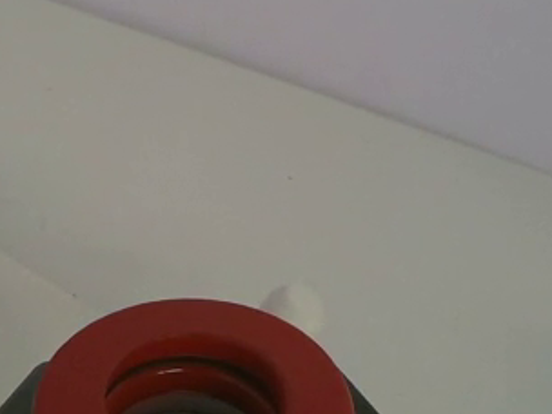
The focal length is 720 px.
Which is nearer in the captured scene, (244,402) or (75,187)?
(244,402)

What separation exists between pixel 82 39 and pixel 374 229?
6.56 inches

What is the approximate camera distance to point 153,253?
25.6 cm

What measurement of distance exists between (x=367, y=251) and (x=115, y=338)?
0.817 ft

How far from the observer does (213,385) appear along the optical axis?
0.285ft

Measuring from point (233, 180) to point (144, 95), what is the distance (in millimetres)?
60

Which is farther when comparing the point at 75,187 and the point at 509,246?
the point at 509,246

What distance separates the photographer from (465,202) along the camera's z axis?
1.375 ft

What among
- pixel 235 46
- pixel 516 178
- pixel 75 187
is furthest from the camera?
pixel 516 178

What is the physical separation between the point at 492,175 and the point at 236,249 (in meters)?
0.24

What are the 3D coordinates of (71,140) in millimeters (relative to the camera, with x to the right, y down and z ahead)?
(-81, -26, 275)

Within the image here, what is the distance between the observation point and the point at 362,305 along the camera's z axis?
0.983ft

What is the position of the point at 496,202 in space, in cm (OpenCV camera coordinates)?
(12.8, -0.4, 44.0)

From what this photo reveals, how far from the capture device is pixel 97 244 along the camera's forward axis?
244mm

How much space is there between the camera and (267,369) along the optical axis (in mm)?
88

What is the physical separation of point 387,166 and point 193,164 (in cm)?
13.4

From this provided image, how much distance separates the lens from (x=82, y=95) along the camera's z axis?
0.30 meters

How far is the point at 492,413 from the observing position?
29.5cm

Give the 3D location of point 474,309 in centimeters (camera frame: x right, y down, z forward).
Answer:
(8.9, 4.6, 34.3)

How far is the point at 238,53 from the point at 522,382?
0.708 feet

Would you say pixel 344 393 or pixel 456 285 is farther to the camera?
pixel 456 285

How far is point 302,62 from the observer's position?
0.41m

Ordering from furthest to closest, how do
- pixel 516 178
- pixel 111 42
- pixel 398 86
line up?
pixel 516 178 > pixel 398 86 > pixel 111 42
